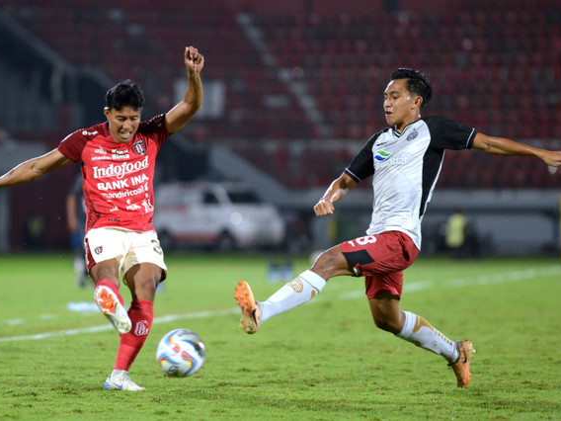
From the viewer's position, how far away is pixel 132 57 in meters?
69.0

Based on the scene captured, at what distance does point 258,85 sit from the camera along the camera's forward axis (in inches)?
2677

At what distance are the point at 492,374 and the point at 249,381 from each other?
2.07m

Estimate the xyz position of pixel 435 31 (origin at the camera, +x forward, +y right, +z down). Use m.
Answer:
(68.96, 5.64, -6.55)

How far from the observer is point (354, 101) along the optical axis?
67263 millimetres

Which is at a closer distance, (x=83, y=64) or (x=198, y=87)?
(x=198, y=87)

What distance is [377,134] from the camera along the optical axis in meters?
13.5

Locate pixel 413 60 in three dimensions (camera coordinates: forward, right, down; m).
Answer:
(67.90, 4.78, -5.38)

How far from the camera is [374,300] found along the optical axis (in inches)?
511

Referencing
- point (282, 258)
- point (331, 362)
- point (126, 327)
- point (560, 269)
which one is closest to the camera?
point (126, 327)

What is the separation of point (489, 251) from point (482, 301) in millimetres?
32586

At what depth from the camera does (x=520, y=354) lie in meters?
17.1

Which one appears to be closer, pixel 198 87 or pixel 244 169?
pixel 198 87

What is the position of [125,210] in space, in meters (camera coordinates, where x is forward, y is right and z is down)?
(13.08, -1.07, 0.00)

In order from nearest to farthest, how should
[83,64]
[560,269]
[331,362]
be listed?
[331,362] → [560,269] → [83,64]

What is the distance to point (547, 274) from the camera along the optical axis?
4112cm

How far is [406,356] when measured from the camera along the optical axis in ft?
55.8

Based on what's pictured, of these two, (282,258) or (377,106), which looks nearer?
(282,258)

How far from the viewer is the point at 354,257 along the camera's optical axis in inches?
477

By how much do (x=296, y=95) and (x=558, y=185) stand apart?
11469mm

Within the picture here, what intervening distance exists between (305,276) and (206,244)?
49434 mm

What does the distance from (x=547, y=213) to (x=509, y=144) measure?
4829 cm

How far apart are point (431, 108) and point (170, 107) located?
9.02m
